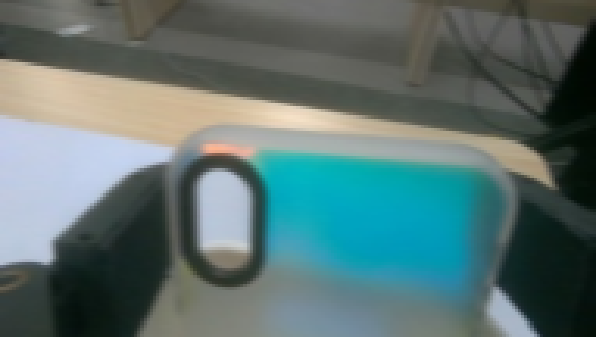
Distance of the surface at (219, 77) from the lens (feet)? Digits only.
5.0
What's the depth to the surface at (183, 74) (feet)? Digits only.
5.0
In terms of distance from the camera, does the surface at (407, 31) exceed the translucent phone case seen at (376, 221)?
yep
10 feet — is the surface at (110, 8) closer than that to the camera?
yep
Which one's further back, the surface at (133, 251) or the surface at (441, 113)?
surface at (441, 113)
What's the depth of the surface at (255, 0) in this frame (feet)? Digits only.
6.7
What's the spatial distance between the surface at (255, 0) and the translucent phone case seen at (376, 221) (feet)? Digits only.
7.1
